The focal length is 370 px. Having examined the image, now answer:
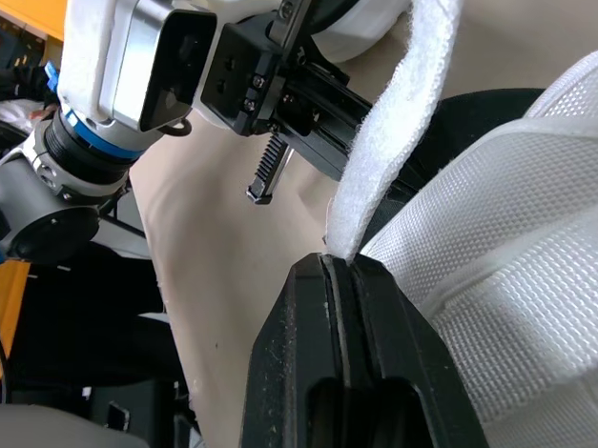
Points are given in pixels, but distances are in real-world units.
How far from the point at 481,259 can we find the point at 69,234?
0.942ft

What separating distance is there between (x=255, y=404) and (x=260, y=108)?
0.120m

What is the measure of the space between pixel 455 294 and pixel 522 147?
0.042m

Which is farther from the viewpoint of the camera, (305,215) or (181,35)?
(305,215)

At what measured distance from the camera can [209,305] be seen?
0.265 metres

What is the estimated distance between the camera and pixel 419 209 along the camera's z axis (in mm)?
108

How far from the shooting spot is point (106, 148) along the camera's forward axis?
23.0 cm

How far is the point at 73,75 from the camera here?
127mm

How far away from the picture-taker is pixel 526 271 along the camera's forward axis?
75mm

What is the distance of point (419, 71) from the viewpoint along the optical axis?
0.236 ft

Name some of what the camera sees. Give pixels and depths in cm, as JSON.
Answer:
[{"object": "white strap", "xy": [396, 140], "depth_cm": 8.1}]

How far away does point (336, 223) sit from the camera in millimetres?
94

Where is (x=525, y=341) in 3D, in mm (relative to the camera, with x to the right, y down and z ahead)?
(43, 22, 70)

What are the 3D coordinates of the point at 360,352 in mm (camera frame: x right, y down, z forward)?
(10, 21, 60)

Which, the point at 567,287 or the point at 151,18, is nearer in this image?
the point at 567,287

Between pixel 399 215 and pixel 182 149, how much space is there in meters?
0.291

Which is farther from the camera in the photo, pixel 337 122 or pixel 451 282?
pixel 337 122

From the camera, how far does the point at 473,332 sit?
0.254ft
